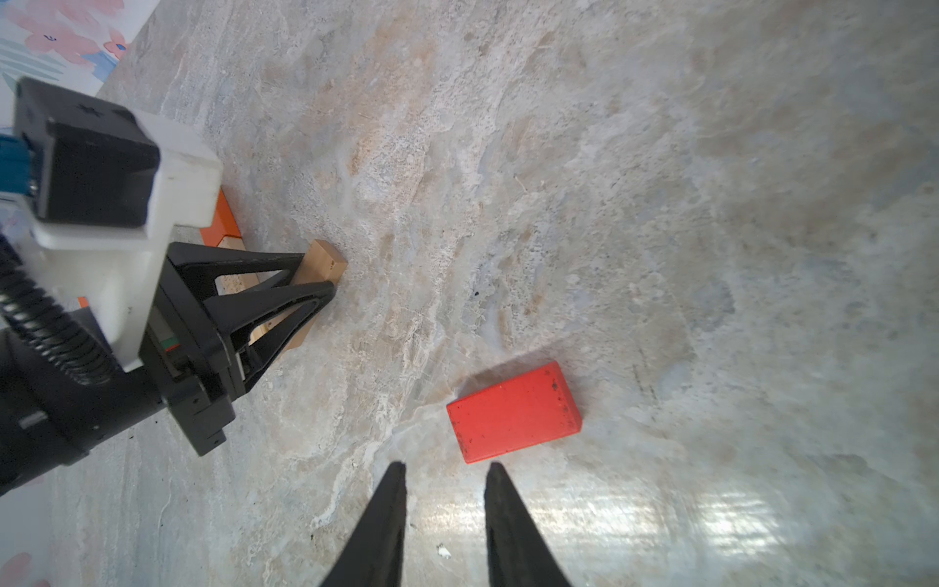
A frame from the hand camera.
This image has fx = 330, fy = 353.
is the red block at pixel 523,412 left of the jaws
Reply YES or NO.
NO

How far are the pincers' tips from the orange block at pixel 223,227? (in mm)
282 millimetres

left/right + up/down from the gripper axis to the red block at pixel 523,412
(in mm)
35 millimetres to the right, 31 millimetres down

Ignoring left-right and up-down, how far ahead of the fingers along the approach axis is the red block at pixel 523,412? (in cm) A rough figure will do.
6 centimetres

